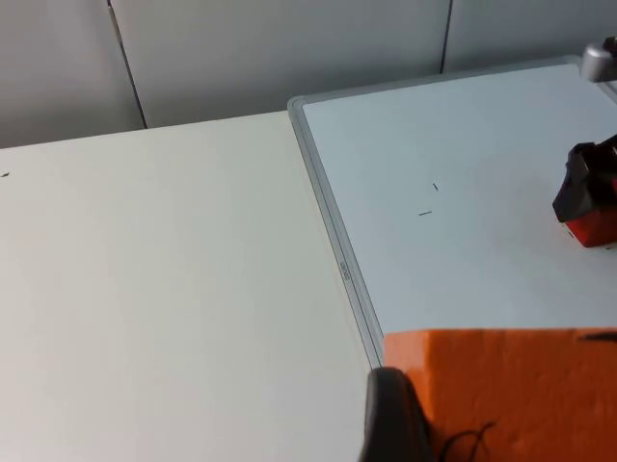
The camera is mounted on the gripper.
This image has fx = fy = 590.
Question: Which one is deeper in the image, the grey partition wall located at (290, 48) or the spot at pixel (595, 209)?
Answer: The grey partition wall located at (290, 48) is further away.

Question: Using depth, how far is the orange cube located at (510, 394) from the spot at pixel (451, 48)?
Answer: 735 millimetres or so.

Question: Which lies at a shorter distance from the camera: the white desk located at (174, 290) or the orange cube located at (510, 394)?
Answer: The orange cube is closest.

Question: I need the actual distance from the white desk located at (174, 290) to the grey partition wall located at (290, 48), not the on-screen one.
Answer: Close to 355 millimetres.

